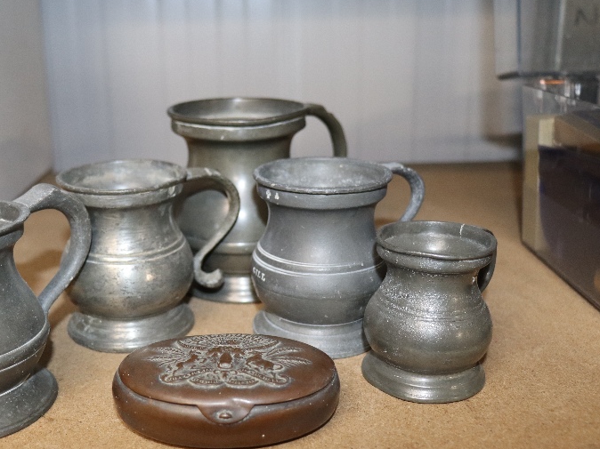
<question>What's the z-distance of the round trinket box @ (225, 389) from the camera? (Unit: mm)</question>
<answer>Approximately 442 mm.</answer>
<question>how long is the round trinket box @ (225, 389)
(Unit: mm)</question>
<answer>I'd guess 84 mm.</answer>
